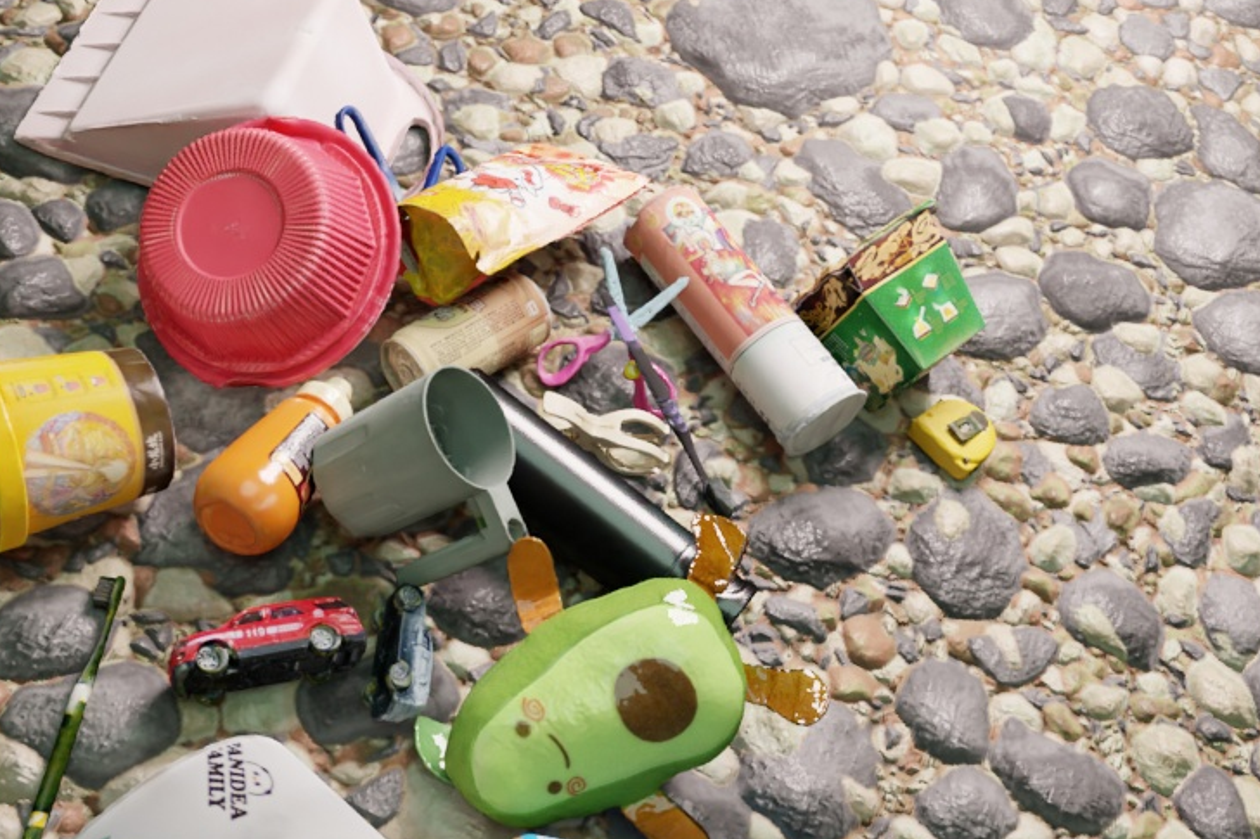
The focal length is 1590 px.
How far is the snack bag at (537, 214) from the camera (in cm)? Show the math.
Edges: (417, 297), (639, 174)
Physical size parallel to the image plane: about 18.4 cm
Size in the image = sqrt((639 - 417)^2 + (297 - 174)^2) = 254 px
Distance = focal length * physical size / size in the image = 1590 * 18.4 / 254 = 115.2 cm
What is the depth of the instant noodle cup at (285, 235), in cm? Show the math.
Edges: (268, 117), (268, 387)
Physical size parallel to the image plane: about 17.9 cm
Size in the image = 387 - 117 = 270 px
Distance = focal length * physical size / size in the image = 1590 * 17.9 / 270 = 105.4 cm
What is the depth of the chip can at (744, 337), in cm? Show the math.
Edges: (641, 205), (836, 435)
Physical size parallel to the image plane: about 22.3 cm
Size in the image = sqrt((836 - 641)^2 + (435 - 205)^2) = 302 px
Distance = focal length * physical size / size in the image = 1590 * 22.3 / 302 = 117.4 cm
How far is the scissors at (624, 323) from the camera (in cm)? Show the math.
Edges: (605, 246), (573, 378)
Physical size parallel to the image plane: about 9.8 cm
Size in the image = sqrt((605 - 573)^2 + (378 - 246)^2) = 136 px
Distance = focal length * physical size / size in the image = 1590 * 9.8 / 136 = 114.6 cm
